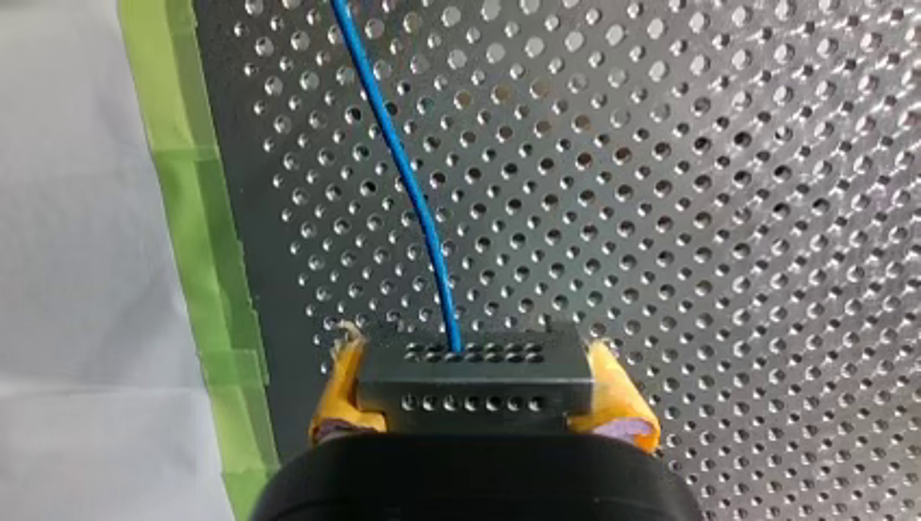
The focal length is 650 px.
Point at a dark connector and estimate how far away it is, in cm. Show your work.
Pixel: (478, 365)
Edges: (359, 379), (589, 379)
Apparent size = 589 − 359 = 230 px
True size ≈ 4.2 cm
Depth = focal length × true size ÷ apparent size = 650 × 4.2 ÷ 230 = 11.9 cm
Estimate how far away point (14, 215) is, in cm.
39.9
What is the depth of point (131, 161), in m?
0.374
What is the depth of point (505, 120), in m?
0.344
